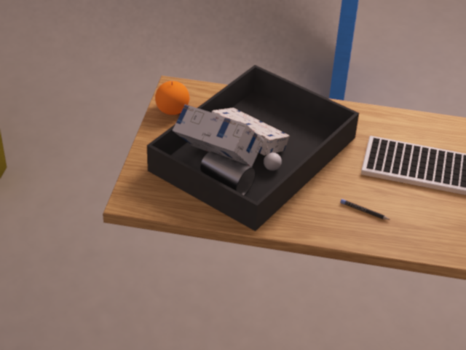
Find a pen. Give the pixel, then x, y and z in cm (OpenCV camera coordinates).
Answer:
(363, 209), at (28.1, 7.4, 193.9)

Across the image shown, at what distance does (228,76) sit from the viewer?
12.008 feet

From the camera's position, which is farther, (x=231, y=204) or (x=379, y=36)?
(x=379, y=36)

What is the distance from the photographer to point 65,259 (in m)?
2.884

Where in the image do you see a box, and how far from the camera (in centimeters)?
[218, 134], 190.6 centimeters

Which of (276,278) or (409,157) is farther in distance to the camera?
(276,278)

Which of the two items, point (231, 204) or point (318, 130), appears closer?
point (231, 204)

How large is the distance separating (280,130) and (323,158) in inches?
6.39

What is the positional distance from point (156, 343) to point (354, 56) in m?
1.688

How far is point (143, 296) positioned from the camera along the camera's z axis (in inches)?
109.45

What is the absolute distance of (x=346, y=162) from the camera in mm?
2065

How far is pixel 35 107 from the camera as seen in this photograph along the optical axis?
346.3 centimetres

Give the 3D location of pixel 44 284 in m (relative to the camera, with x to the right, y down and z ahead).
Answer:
(-0.587, 0.338, 2.804)

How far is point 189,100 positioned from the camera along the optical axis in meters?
2.219

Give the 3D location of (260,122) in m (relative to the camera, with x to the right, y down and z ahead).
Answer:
(0.063, -0.123, 2.096)

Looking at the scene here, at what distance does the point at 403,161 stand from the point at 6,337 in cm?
131.0

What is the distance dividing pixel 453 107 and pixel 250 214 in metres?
1.911

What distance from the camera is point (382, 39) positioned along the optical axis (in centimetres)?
390.0

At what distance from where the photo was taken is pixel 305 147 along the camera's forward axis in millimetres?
2096
